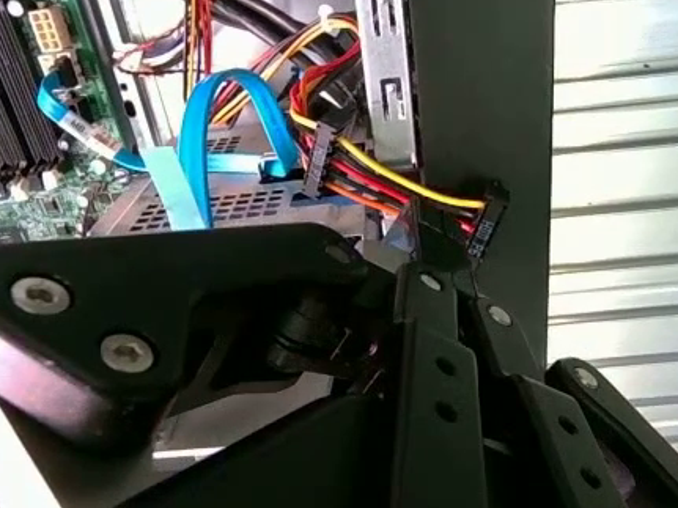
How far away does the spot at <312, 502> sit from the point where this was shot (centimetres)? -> About 7.1 centimeters
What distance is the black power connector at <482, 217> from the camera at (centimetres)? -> About 16.3 centimeters
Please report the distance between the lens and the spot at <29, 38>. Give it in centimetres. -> About 31.7 centimeters
